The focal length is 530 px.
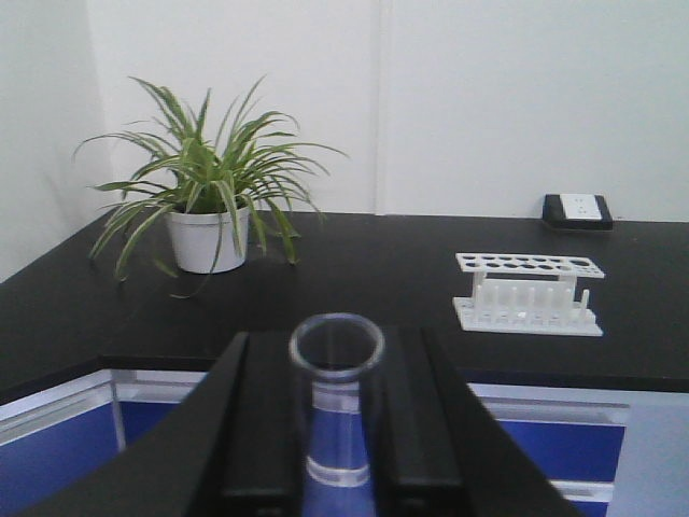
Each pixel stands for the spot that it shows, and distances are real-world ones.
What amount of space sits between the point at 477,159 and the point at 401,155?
197 mm

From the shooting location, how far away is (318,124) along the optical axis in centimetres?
136.6

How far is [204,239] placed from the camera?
100.4 cm

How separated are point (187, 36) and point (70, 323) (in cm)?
78.0

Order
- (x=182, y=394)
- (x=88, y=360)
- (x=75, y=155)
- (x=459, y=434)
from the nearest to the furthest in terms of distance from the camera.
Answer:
1. (x=459, y=434)
2. (x=88, y=360)
3. (x=182, y=394)
4. (x=75, y=155)

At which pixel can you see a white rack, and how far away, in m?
[526,293], 0.864 m

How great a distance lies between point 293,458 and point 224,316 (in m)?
0.830

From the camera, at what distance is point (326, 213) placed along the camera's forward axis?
1.433 meters

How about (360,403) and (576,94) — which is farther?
(576,94)

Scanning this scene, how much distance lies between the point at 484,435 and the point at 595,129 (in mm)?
1440

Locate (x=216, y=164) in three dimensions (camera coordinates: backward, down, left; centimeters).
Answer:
(-104.6, -14.1, 23.0)

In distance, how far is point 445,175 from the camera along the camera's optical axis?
4.583ft

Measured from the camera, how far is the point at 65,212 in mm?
1205

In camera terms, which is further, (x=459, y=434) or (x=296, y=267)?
(x=296, y=267)

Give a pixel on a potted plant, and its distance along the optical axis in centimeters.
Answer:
(206,205), 99.8 centimeters

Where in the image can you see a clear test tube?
(337, 458)

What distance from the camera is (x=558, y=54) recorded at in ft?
4.218

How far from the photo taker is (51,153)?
1144 millimetres

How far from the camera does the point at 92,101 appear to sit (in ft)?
4.335

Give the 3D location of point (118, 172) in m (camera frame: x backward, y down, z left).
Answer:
(-1.435, -0.169, 0.577)

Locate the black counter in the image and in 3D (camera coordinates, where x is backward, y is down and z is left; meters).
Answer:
(355, 287), at (-0.997, 0.097, -0.041)
